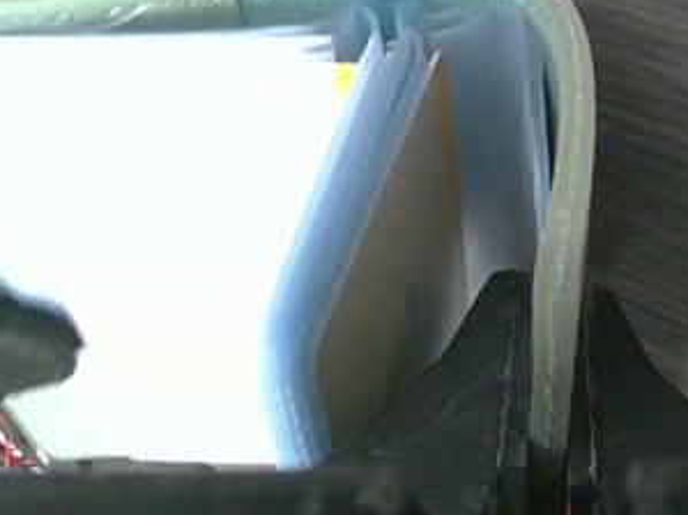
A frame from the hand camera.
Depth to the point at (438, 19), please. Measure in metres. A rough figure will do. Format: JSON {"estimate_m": 0.12}
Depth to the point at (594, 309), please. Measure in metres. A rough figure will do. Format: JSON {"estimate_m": 0.13}
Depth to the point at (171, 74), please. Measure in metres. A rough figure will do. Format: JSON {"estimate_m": 0.13}
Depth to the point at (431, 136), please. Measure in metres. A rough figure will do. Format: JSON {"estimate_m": 0.12}
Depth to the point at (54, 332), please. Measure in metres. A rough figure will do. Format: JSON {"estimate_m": 0.17}
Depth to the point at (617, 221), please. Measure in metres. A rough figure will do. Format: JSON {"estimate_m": 0.14}
